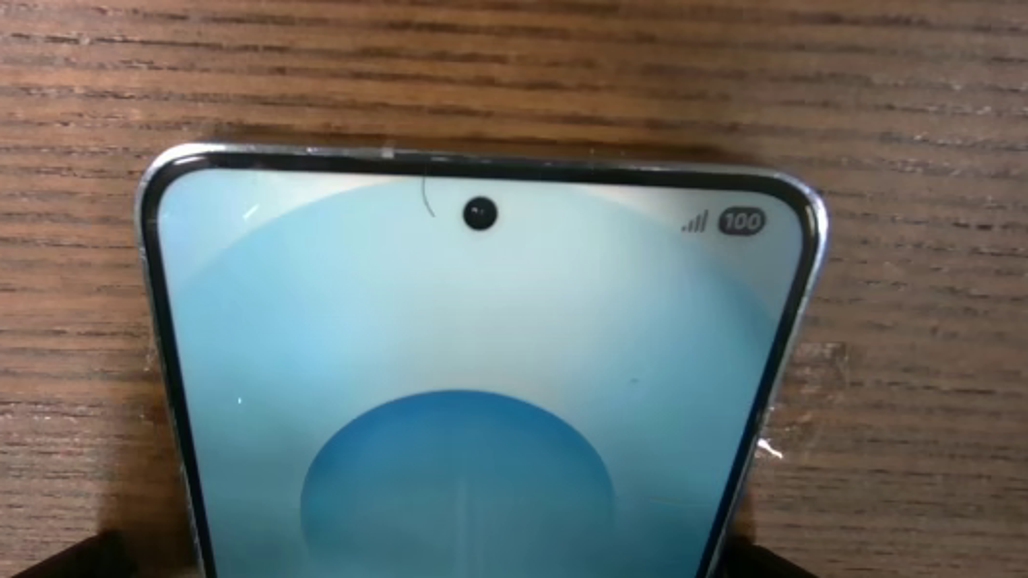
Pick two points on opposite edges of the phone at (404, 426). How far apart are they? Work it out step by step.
Actual span ≈ 7.1 cm
Opposite edges: (174, 418), (755, 439)
Span in the image = √((755 - 174)² + (439 - 418)²) = 581 px
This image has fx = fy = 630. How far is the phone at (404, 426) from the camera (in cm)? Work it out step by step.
Depth = focal length · actual span / span in the image = 630 · 7.1 / 581 = 7.7 cm
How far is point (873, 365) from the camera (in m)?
0.080
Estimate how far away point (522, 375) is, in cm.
7.2
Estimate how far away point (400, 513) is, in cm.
8.1
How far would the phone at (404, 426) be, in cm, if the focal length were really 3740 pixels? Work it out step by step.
Depth = focal length · actual span / span in the image = 3740 · 7.1 / 581 = 45.7 cm
